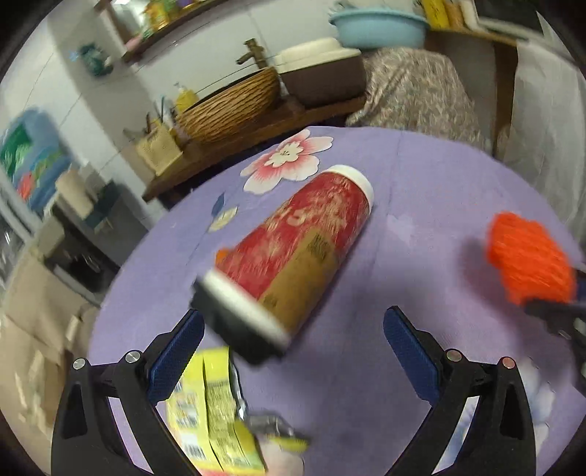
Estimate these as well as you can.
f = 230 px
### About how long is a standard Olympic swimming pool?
50 metres

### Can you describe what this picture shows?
A gripper with dark fingertips is over a purple table holding a red and brown cylindrical object, a yellow item and something orange, with a basket and other household things on a wooden shelf behind.

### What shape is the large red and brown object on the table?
It is a long cylinder lying on its side.

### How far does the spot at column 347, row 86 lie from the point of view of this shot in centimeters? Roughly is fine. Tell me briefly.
I'd say 46 cm.

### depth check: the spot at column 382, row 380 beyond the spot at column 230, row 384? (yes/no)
no

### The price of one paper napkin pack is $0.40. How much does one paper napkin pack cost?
$0.40

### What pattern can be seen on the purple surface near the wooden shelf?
It has a pale flower print with a reddish centre.

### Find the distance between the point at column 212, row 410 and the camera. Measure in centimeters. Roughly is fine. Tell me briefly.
Depth: 15 cm.

